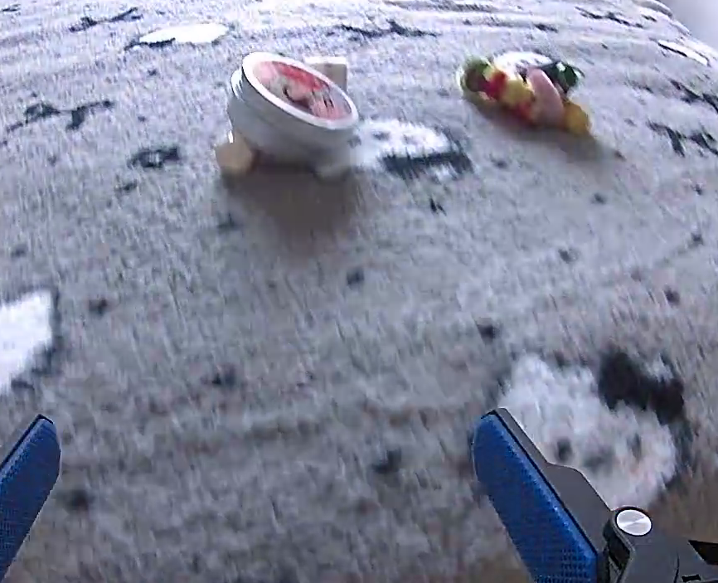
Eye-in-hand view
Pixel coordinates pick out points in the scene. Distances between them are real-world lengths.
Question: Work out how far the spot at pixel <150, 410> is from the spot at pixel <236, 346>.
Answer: 3.9 centimeters.

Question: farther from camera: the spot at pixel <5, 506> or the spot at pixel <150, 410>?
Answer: The spot at pixel <150, 410>.

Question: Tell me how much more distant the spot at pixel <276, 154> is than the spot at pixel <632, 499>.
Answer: 8.5 centimeters.

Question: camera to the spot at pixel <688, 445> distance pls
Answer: 17.2 centimeters.

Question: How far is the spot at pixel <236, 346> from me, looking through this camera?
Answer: 18.1 centimeters.

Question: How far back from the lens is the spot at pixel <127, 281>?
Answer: 19.7 centimeters.

